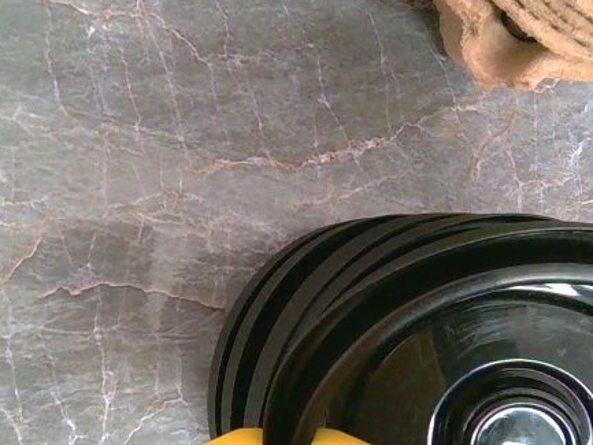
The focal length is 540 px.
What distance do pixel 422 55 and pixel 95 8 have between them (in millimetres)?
98

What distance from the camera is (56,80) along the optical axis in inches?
5.35

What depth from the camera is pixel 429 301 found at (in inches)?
3.32

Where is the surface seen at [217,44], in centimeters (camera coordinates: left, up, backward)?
(2.2, 4.9, -15.1)

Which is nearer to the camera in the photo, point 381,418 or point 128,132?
point 381,418

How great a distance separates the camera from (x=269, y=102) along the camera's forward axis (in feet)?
0.510

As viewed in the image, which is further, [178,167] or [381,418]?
[178,167]

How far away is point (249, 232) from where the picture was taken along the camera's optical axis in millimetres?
151

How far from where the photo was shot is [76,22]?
0.454 feet

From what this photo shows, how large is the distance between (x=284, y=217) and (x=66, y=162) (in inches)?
2.34

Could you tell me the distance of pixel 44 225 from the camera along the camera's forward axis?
0.132m

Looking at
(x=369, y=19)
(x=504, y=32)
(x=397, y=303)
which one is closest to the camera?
(x=397, y=303)

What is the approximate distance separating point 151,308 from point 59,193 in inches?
1.46

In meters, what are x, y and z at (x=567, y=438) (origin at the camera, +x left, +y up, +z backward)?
(-0.051, -0.040, -0.099)

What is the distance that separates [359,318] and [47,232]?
0.282ft

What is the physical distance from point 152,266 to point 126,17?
0.066 metres

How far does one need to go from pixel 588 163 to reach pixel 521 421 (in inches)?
5.15

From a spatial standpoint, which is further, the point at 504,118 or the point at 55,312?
the point at 504,118

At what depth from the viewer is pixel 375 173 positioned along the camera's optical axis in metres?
0.166

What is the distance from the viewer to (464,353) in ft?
0.324

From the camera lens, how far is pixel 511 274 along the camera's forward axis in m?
0.084

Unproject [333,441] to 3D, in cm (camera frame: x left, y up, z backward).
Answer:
(-0.6, -3.5, -8.3)

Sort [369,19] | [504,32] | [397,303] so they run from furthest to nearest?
1. [369,19]
2. [504,32]
3. [397,303]
